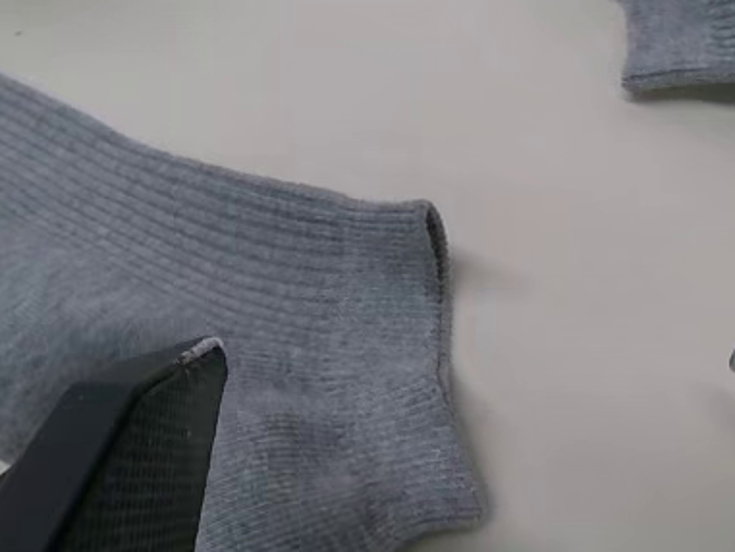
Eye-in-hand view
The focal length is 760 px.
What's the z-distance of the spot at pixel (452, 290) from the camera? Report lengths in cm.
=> Estimated at 14.5cm.
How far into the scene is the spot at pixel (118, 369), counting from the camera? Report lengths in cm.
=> Approximately 8.4cm.
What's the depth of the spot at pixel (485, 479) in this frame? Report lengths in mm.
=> Close to 124mm.
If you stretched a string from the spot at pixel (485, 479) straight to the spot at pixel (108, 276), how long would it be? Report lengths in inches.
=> I'd say 3.3in.
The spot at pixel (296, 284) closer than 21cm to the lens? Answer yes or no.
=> Yes.
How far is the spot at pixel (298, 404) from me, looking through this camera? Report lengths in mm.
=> 132mm from the camera.
